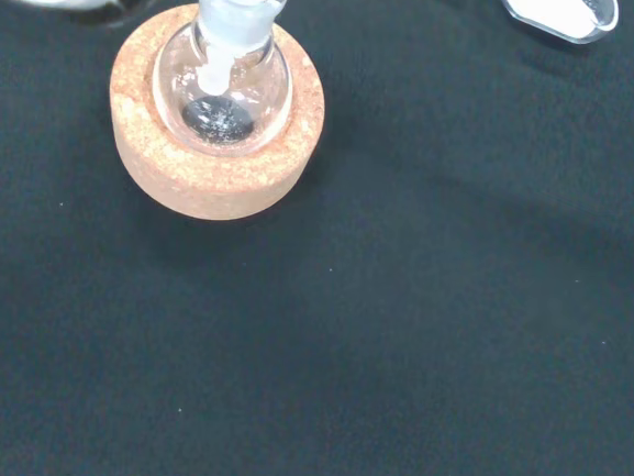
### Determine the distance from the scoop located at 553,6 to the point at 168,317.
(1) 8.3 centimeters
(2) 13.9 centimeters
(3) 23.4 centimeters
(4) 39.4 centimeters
(3) 23.4 centimeters

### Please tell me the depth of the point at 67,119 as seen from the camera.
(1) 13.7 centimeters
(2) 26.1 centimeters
(2) 26.1 centimeters

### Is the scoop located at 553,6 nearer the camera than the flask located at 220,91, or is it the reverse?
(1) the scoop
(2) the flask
(2) the flask

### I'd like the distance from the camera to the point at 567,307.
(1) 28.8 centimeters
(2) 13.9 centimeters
(1) 28.8 centimeters

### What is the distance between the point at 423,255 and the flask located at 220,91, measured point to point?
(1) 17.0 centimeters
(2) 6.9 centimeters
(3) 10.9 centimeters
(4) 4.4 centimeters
(3) 10.9 centimeters

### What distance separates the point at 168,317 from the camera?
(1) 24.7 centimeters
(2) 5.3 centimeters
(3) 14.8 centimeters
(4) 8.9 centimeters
(1) 24.7 centimeters

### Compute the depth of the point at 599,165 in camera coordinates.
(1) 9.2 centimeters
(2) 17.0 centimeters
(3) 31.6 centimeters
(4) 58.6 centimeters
(3) 31.6 centimeters

